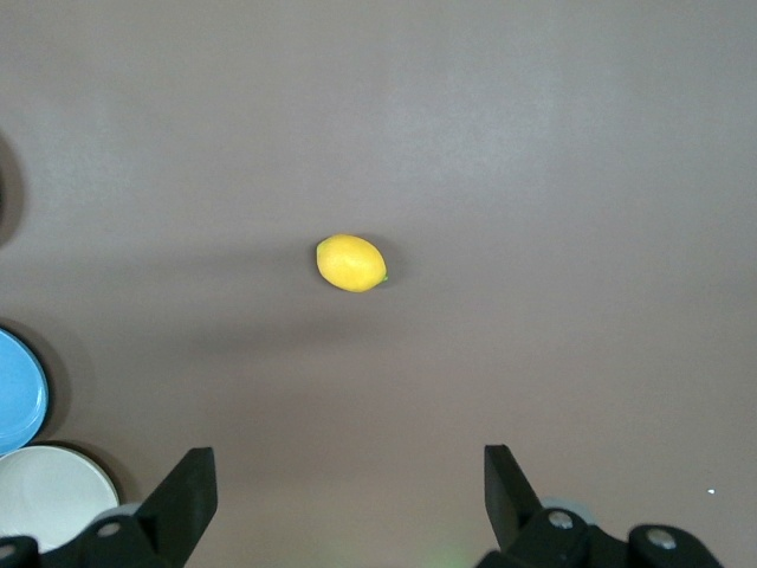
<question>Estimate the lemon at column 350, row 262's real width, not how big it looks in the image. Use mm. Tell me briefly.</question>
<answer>Around 81 millimeters, I'd say.</answer>
